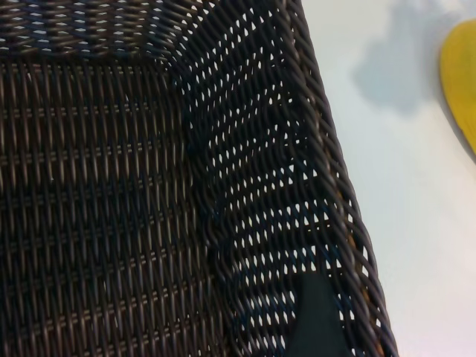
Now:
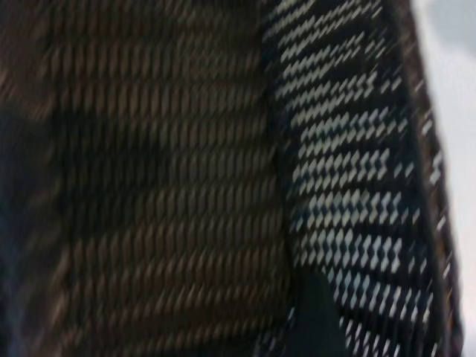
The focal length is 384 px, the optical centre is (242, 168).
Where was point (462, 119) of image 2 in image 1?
[415, 153]
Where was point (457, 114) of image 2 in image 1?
[410, 150]
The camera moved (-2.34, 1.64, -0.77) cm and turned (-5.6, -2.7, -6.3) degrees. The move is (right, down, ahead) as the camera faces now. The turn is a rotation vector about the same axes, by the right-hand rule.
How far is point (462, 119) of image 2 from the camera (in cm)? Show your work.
Same point in image 1: (415, 153)
Lens distortion: small
With the camera's turn undone = (415, 153) rotated by (5.6, 2.7, 6.3) degrees = (441, 135)
Parallax in x = 441 − 462 = -21 px
Pixels from centre = 441 − 242 = 199 px
Depth = (focal length × move right − pixels from centre × move ahead) / parallax = (384 × (-2.34) − 199 × (-0.77)) / (-21) = (-898.56 − (-153.23)) / (-21) = -745.33 / (-21) = 35.5 cm
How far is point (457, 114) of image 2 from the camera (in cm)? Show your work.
Same point in image 1: (410, 150)
Lens distortion: small
With the camera's turn undone = (410, 150) rotated by (5.6, 2.7, 6.3) degrees = (436, 132)
Parallax in x = 436 − 457 = -21 px
Pixels from centre = 436 − 242 = 194 px
Depth = (focal length × move right − pixels from centre × move ahead) / parallax = (384 × (-2.34) − 194 × (-0.77)) / (-21) = (-898.56 − (-149.38)) / (-21) = -749.18 / (-21) = 35.7 cm
